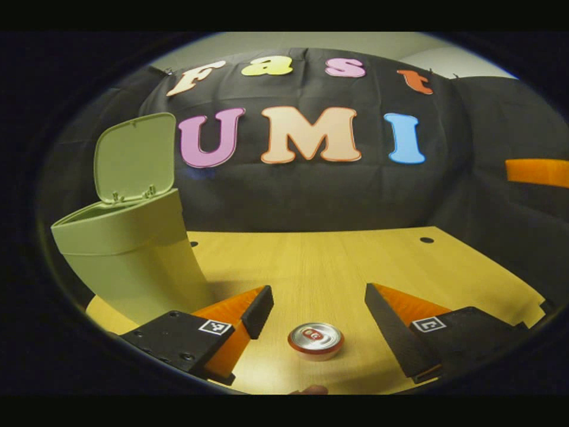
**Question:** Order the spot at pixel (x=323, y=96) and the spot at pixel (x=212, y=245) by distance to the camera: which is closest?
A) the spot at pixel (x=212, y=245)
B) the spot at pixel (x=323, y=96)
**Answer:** B

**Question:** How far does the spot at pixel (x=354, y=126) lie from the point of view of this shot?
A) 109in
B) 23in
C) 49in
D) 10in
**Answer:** B

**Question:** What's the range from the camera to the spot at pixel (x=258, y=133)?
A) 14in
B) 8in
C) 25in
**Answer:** C

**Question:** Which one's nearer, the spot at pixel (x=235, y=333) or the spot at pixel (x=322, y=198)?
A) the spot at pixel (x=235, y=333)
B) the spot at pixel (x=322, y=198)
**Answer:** A

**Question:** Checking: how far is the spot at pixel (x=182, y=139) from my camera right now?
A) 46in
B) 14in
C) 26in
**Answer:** C

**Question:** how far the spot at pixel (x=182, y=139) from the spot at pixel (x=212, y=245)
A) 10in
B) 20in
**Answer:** B

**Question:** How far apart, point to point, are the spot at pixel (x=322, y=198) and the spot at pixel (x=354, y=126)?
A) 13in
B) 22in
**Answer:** A

